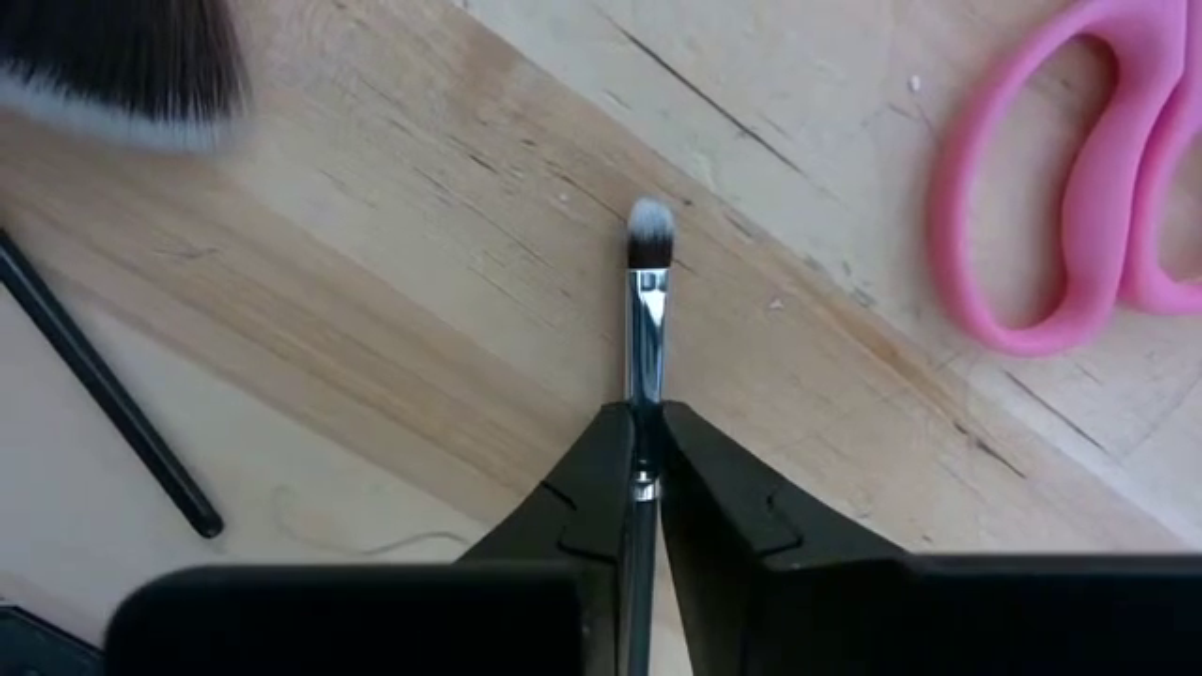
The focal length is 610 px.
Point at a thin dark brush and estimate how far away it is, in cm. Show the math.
Pixel: (652, 224)
Opposite edges: (650, 199), (650, 267)
Apparent span = 267 - 199 = 68 px
True span ≈ 1.1 cm
Distance = focal length · true span / apparent span = 610 · 1.1 / 68 = 9.9 cm
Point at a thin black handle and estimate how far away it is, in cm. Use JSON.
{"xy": [126, 412], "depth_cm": 10.4}
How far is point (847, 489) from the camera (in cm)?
10.7
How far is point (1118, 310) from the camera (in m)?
0.096
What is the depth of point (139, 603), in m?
0.033
